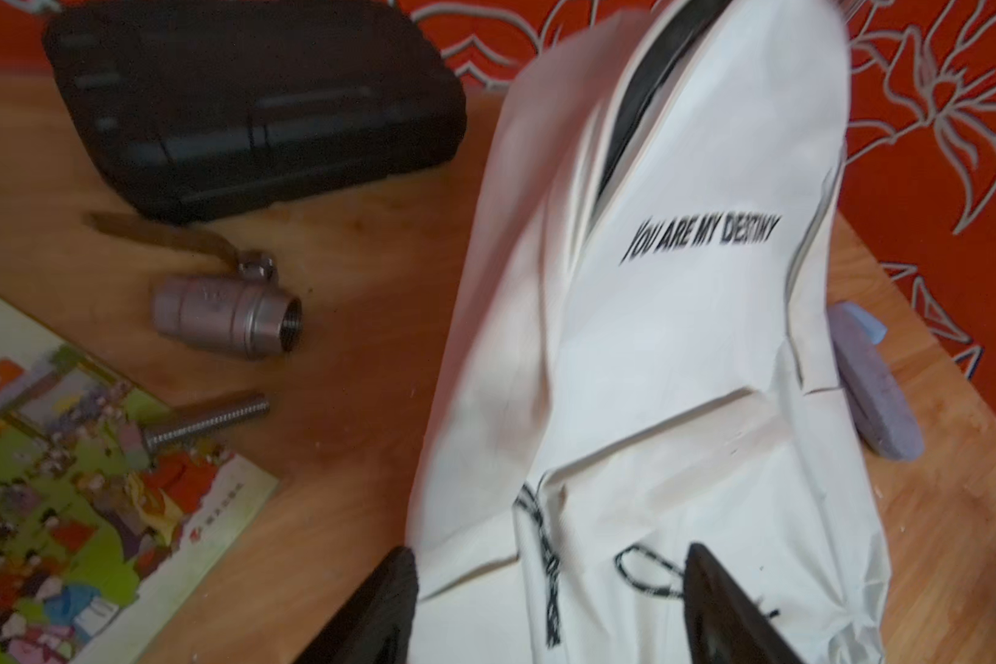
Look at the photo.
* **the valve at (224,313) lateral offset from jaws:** 18 centimetres to the left
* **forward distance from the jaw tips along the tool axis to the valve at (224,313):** 15 centimetres
